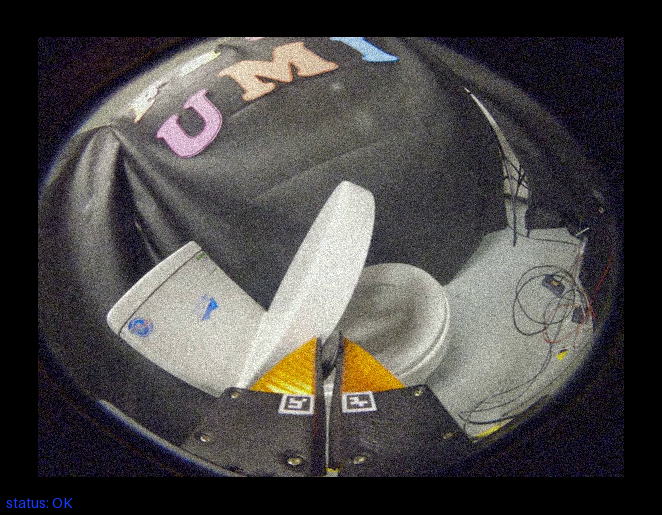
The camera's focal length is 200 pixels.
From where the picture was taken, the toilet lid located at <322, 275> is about 0.132 m away.
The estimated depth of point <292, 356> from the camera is 0.106 m.
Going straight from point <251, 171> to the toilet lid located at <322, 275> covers 0.637 m.
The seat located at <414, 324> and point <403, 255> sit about 0.462 m from each other.
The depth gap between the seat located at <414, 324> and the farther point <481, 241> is 0.443 m.
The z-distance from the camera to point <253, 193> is 0.632 m.
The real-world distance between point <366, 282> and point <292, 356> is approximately 0.323 m.
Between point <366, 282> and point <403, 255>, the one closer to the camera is point <366, 282>.
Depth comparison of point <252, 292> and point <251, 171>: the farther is point <252, 292>.
